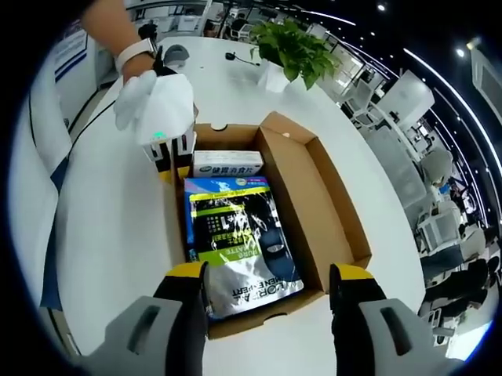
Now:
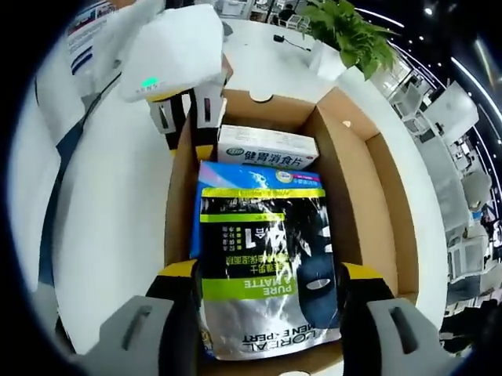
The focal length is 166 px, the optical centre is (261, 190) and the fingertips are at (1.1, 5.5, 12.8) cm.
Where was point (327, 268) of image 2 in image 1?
[279, 237]
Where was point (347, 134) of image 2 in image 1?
[286, 143]
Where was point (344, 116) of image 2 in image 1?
[283, 130]
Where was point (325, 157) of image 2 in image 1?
[268, 164]
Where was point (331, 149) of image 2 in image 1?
[271, 158]
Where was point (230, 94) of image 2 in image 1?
[197, 127]
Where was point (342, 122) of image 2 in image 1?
[282, 134]
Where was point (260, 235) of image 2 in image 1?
[231, 219]
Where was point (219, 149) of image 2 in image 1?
[194, 168]
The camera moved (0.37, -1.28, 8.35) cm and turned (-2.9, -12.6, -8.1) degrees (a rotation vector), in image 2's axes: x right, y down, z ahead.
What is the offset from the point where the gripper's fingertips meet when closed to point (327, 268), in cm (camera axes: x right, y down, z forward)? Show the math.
Same point in image 1: (279, 237)
Lens distortion: too large to triangulate
Depth ≈ 13.6 cm
Right of the camera ≈ 6.3 cm
Down from the camera ≈ 7.4 cm
From the fingertips = (right, down, depth) - fingertips = (6.3, 7.4, 13.6) - (1.1, 5.5, 12.8) = (5.2, 1.9, 0.8) cm
Would closing now pinch that exact spot? no
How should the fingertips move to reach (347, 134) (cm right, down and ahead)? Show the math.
Same point in image 1: (286, 143)
Lens distortion: too large to triangulate
Depth ≈ 21.2 cm
Right of the camera ≈ 12.7 cm
Down from the camera ≈ -8.3 cm
From the fingertips = (right, down, depth) - fingertips = (12.7, -8.3, 21.2) - (1.1, 5.5, 12.8) = (11.6, -13.8, 8.4) cm
Would closing now pinch that exact spot? no
